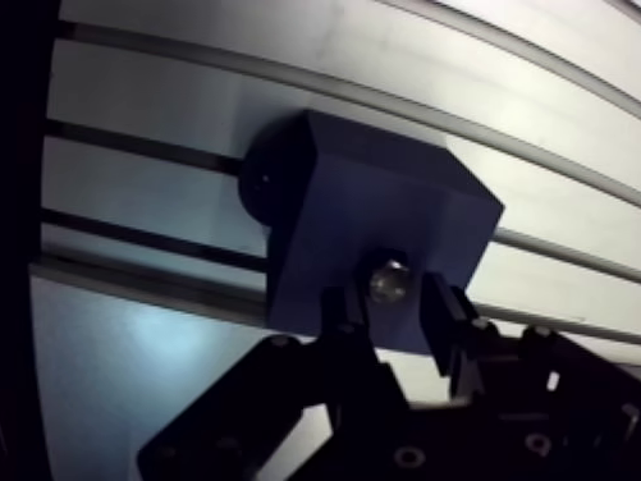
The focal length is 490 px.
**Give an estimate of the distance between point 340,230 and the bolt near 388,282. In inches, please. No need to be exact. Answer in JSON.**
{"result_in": 1}

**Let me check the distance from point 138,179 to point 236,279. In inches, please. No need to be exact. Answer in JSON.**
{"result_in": 3}

